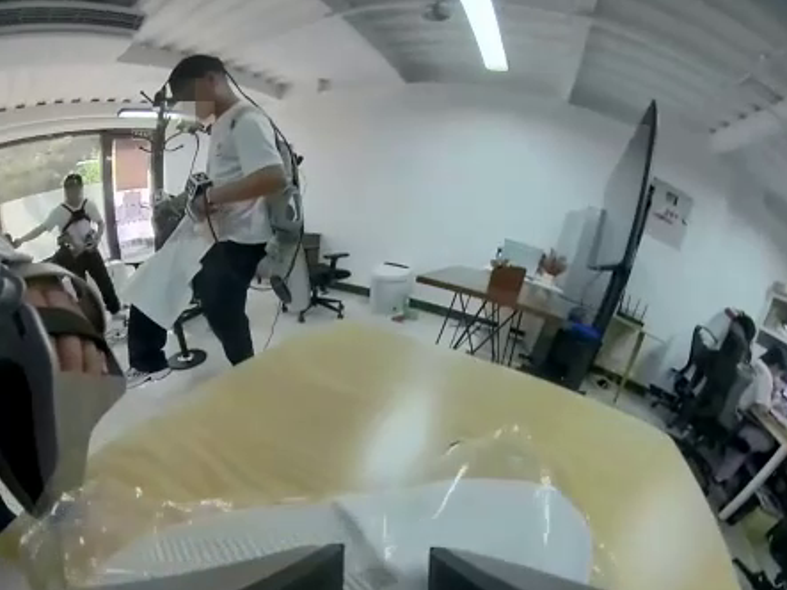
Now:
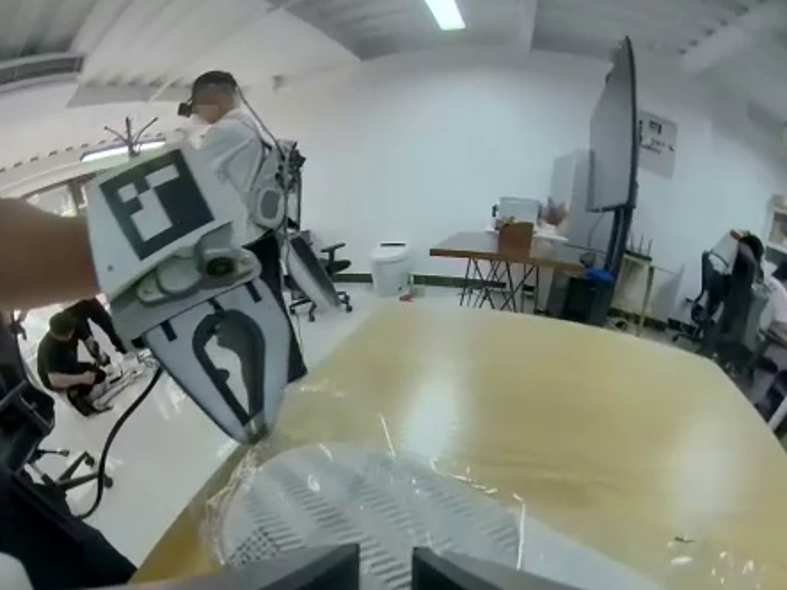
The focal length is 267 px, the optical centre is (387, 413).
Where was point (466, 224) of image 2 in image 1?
[466, 259]
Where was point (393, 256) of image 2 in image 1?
[394, 276]
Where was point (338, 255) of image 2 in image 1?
[340, 263]
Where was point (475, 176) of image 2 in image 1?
[488, 215]
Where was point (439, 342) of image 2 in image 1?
[357, 367]
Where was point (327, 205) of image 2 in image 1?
[342, 213]
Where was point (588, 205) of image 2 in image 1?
[590, 262]
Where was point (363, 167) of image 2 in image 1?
[384, 185]
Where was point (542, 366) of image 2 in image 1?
[448, 410]
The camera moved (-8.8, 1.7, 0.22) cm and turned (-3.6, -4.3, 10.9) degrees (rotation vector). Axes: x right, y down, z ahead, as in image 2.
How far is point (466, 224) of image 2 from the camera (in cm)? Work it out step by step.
Match in image 1: (466, 259)
Lens distortion: too large to triangulate
Depth by eye ≈ 240.2 cm
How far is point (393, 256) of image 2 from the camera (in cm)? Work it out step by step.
Match in image 1: (394, 276)
Lens distortion: too large to triangulate
Depth by eye ≈ 246.8 cm
